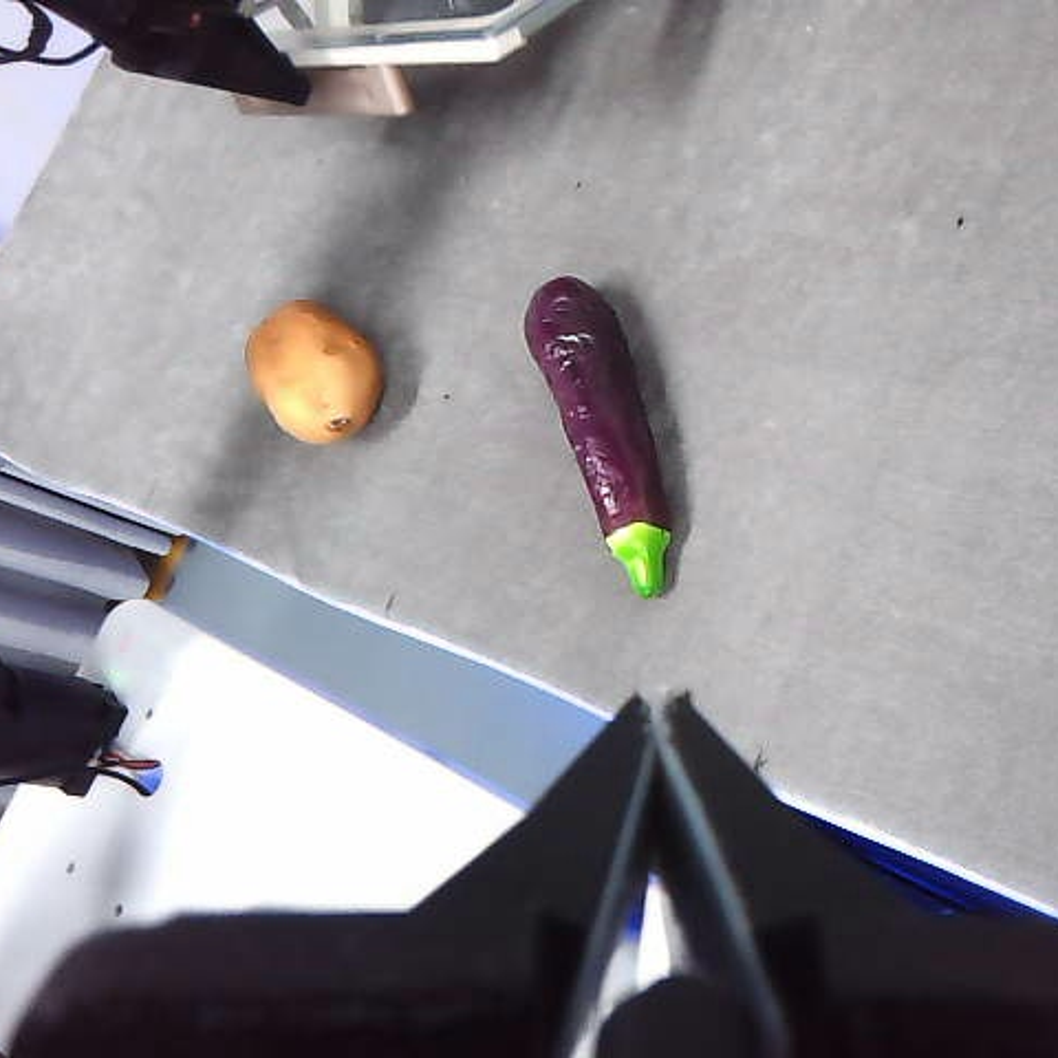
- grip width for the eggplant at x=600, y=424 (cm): 3.8
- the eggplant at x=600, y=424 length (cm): 15.1
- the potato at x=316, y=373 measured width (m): 0.062
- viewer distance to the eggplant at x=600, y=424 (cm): 44.7
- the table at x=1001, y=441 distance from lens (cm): 39.6
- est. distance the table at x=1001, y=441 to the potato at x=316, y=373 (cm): 33.9
